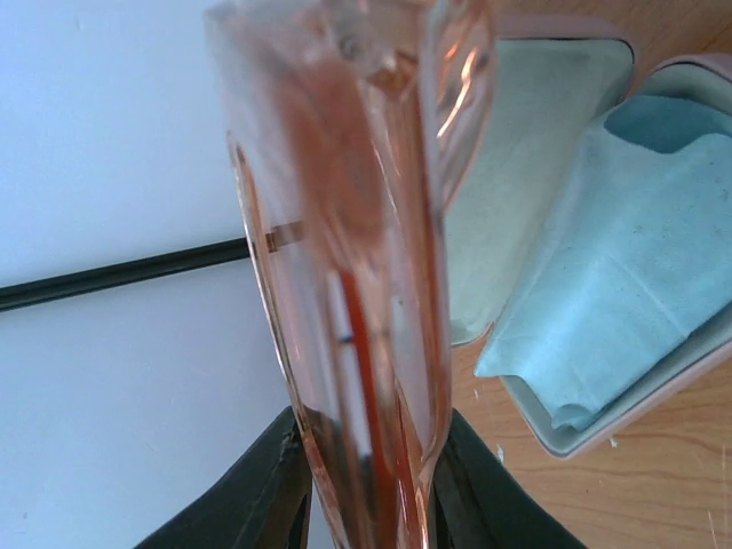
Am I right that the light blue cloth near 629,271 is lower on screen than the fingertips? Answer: No.
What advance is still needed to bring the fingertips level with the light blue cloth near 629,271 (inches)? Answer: 2.8 in.
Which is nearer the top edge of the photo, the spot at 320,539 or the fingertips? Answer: The fingertips.
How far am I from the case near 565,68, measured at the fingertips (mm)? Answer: 109 mm.
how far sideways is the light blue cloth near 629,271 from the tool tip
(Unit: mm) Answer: 92 mm right.
